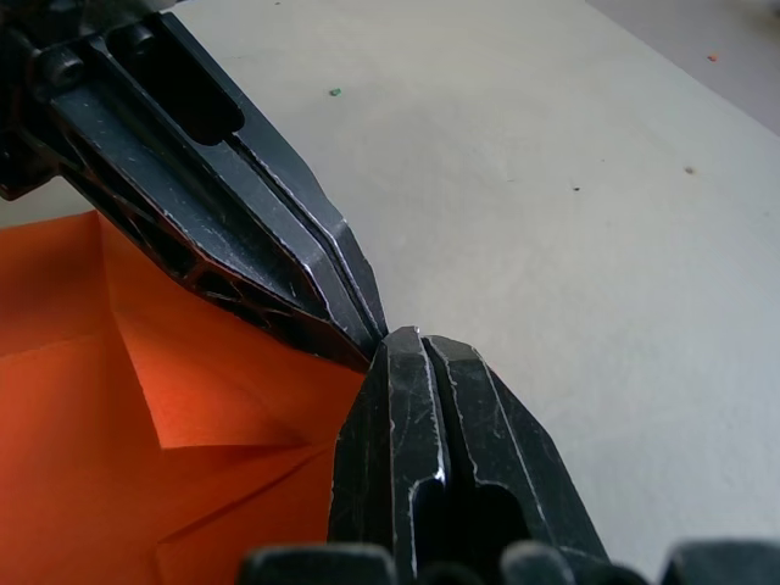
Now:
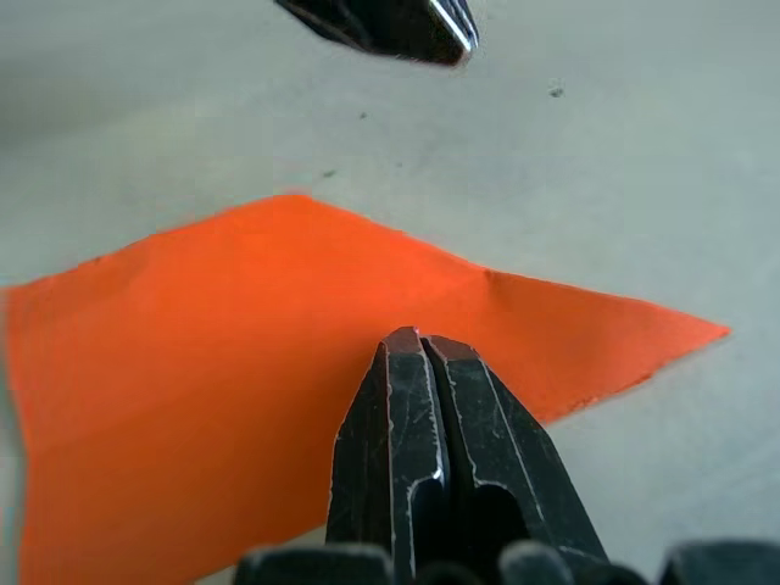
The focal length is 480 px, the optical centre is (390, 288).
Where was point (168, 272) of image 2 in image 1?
out of view
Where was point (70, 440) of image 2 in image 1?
out of view
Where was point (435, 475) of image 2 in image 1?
on the gripper
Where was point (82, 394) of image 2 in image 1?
out of view
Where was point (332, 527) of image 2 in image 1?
on the gripper
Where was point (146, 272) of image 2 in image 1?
out of view
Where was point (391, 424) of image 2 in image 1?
on the gripper
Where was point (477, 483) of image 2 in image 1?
on the gripper
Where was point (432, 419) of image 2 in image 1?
on the gripper
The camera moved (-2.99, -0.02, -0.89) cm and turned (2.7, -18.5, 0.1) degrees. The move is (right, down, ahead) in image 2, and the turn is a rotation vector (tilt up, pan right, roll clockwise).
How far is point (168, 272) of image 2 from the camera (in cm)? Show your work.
Match in image 1: out of view, so can't triangulate
Depth by eye ≈ 12.0 cm
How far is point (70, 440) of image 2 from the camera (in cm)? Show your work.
Match in image 1: out of view, so can't triangulate
Depth by eye ≈ 9.7 cm
